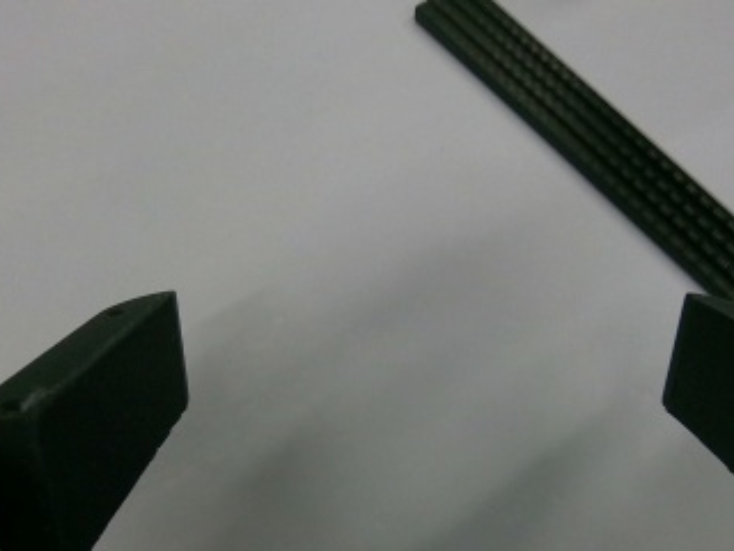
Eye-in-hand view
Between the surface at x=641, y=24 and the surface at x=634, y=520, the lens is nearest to the surface at x=634, y=520.
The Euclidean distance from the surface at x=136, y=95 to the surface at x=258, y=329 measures 95 millimeters.
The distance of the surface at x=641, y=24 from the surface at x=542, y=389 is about 139 millimeters.
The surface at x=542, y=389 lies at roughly 121 millimeters from the camera.
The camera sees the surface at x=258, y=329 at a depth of 130 millimeters.
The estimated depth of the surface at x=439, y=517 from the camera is 111 millimeters.
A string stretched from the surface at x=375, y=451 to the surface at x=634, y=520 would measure 60 millimeters.
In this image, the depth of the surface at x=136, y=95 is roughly 166 millimeters.
